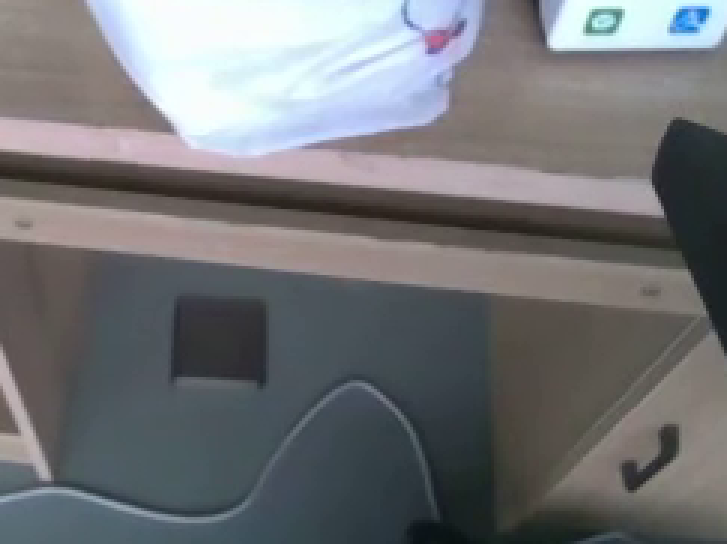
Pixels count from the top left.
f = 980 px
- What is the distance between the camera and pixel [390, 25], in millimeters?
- 417 mm
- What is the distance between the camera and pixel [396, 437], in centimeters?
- 114.7 cm
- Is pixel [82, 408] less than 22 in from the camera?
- no
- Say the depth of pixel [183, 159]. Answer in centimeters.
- 47.9 cm
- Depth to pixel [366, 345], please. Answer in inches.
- 47.2 in
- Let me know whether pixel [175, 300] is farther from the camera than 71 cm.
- yes
